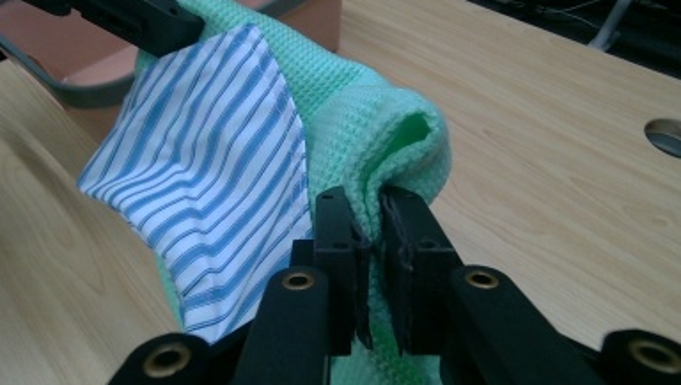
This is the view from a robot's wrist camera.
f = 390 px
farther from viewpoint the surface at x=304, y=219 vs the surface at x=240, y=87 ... The surface at x=240, y=87
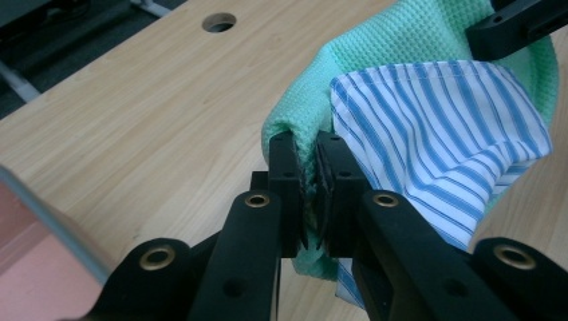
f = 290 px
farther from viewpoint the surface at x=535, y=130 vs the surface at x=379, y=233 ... The surface at x=535, y=130
